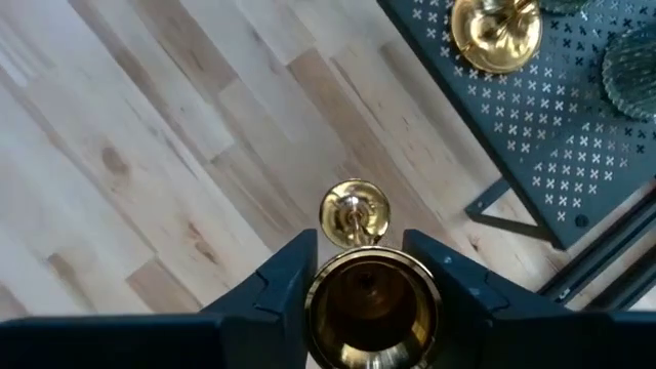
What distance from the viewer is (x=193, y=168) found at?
1.123ft

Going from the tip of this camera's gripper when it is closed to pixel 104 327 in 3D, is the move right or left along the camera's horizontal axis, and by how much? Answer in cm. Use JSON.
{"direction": "left", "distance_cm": 3.4}

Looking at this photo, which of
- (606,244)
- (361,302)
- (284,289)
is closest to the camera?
(284,289)

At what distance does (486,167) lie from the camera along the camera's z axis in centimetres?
37.9

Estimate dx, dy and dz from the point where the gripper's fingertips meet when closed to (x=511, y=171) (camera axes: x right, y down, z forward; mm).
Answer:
(116, -28, 128)

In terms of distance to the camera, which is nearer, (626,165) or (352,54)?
(626,165)

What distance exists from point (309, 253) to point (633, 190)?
0.28 m

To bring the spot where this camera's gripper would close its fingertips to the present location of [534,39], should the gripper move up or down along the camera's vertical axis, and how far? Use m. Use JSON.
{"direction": "up", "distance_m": 0.119}

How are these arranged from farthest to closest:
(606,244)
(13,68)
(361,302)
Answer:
1. (606,244)
2. (13,68)
3. (361,302)

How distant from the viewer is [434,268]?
0.08 meters

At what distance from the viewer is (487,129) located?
0.769 feet

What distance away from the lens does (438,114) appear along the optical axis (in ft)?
1.22

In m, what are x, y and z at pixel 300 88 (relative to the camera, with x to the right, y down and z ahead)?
(-0.036, -0.102, 0.354)

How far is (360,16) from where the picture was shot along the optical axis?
359mm

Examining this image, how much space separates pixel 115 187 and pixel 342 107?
248 millimetres

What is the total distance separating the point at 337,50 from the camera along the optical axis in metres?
0.36

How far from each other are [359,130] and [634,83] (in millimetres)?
226

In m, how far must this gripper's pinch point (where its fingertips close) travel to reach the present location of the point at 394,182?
0.27

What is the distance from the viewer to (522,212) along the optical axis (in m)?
0.39

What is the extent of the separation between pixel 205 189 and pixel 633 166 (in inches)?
14.64

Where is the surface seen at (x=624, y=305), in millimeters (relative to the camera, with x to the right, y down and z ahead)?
(333, 139, 378)

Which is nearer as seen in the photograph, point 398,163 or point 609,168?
point 609,168

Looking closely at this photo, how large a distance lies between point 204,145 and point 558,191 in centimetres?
31.8

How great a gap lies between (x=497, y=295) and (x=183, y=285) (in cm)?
34.7

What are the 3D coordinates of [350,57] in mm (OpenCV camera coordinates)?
(17, -137, 359)

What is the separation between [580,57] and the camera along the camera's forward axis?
0.24 metres

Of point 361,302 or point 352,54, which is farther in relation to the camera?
point 352,54
